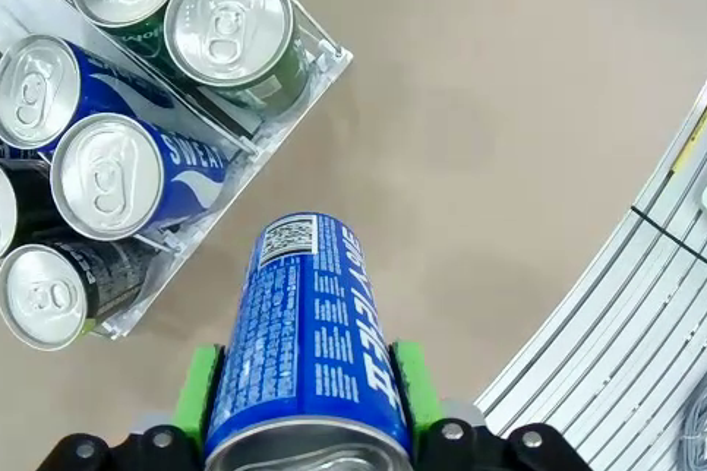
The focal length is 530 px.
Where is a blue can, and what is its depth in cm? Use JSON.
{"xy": [306, 354], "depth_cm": 11.7}
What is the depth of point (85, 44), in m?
0.341
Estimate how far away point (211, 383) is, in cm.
12.6
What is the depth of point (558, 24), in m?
0.323
